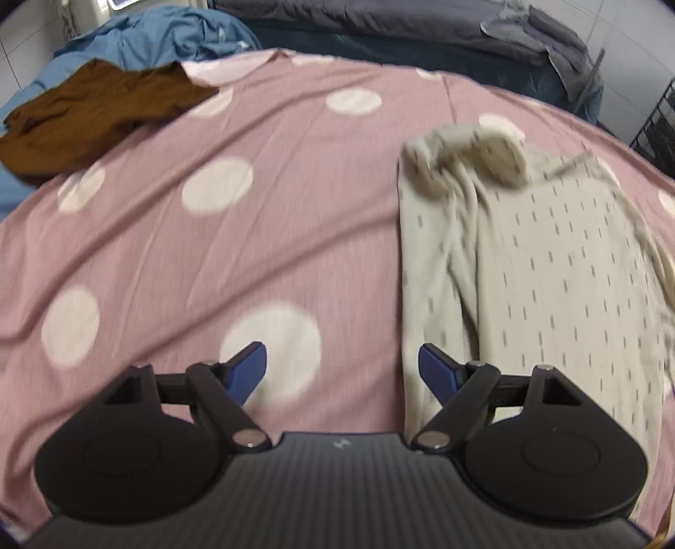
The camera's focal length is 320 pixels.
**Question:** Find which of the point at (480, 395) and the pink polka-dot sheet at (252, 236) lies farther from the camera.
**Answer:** pink polka-dot sheet at (252, 236)

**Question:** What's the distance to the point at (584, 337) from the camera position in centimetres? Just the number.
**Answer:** 22.0

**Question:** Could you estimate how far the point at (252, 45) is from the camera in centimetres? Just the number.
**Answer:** 49.7

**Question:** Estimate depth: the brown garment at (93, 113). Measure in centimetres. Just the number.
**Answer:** 27.6

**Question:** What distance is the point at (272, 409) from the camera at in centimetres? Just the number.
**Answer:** 18.2

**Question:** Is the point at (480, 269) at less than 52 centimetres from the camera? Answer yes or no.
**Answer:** yes

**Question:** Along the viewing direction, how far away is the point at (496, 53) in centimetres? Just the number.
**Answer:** 60.4

